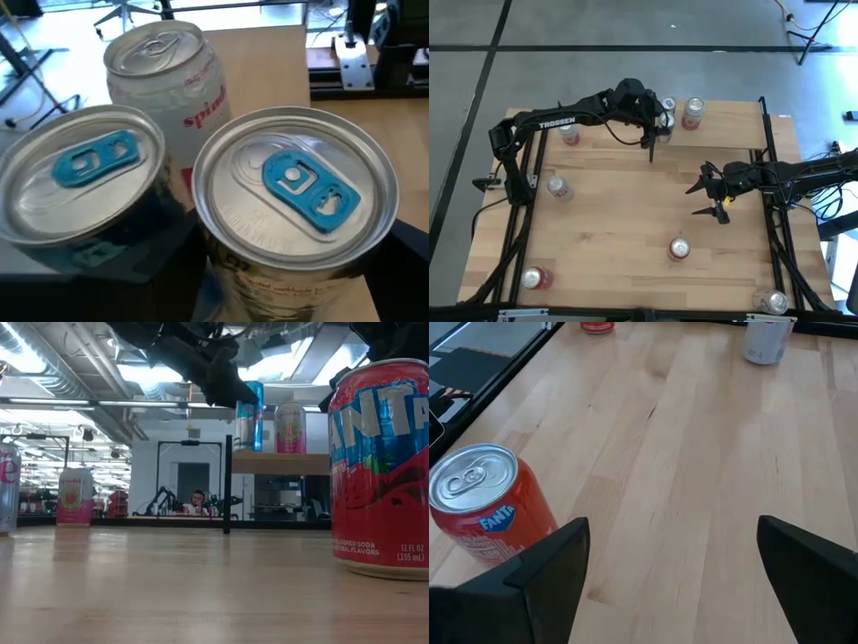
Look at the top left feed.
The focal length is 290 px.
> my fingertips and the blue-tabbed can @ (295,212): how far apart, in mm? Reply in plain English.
Roughly 31mm.
